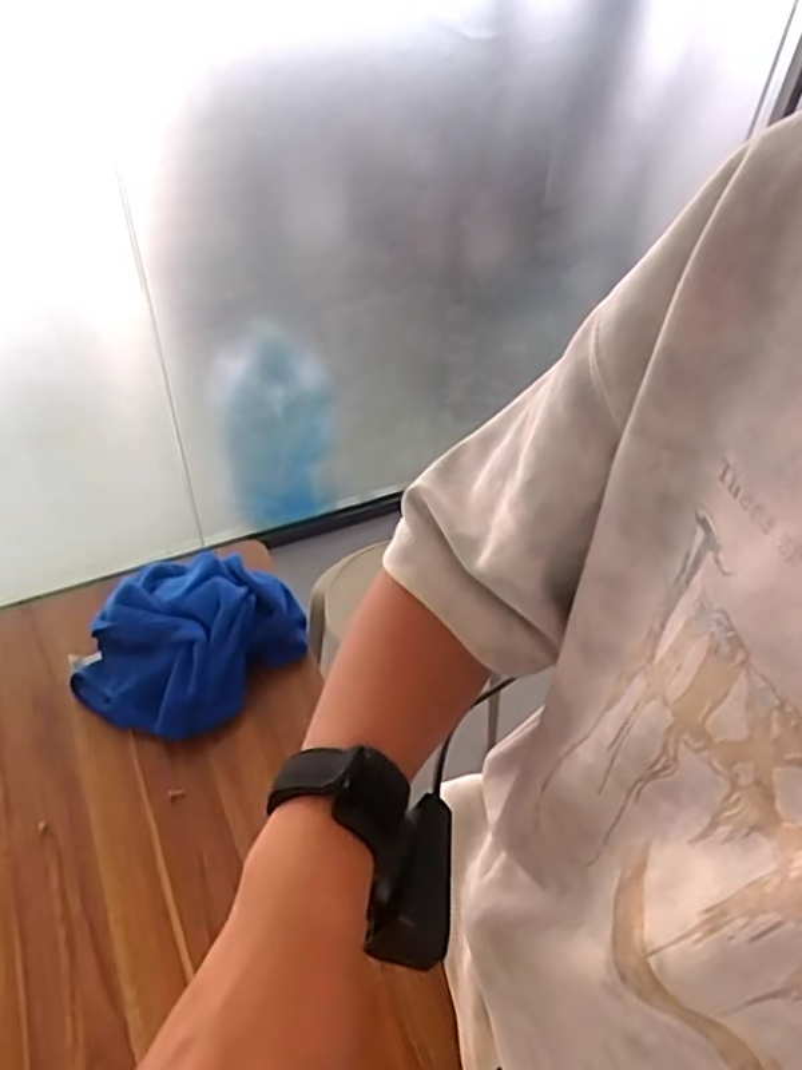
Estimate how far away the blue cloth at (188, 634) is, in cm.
73.0
